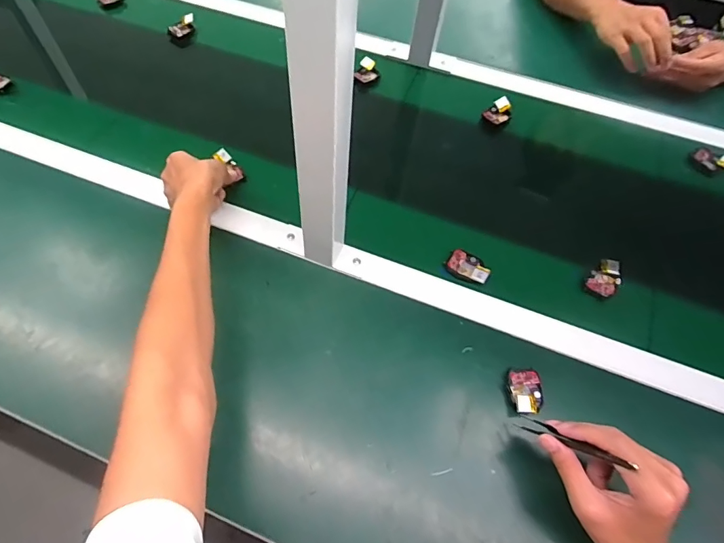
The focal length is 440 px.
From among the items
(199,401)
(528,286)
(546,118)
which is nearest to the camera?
(199,401)

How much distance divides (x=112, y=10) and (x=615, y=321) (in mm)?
1011

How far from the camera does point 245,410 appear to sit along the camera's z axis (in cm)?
50.9

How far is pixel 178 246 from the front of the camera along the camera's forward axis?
0.415m

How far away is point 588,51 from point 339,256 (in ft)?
2.323

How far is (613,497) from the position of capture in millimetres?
386

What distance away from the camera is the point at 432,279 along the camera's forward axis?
0.550 m

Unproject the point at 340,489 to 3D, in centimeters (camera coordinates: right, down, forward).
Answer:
(-2.5, 24.5, 49.1)

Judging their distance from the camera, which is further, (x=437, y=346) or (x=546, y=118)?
(x=546, y=118)

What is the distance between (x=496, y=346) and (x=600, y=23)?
0.608 m

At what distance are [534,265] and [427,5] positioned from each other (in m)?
0.443

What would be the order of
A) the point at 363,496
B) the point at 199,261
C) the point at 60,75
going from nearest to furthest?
the point at 199,261, the point at 363,496, the point at 60,75

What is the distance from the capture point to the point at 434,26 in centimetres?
71.6

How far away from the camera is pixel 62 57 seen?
1.119m

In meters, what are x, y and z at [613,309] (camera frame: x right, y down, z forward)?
(0.313, 0.048, 0.567)

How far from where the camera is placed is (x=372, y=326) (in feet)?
1.746

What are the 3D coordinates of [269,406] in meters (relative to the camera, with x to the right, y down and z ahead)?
(-0.111, 0.159, 0.512)

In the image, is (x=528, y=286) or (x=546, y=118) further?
(x=546, y=118)

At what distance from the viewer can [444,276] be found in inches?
22.49

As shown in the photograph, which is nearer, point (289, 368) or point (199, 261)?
point (199, 261)

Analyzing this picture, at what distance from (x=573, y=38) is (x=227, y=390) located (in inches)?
36.41

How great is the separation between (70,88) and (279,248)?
1044 mm

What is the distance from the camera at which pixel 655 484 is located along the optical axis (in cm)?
36.2
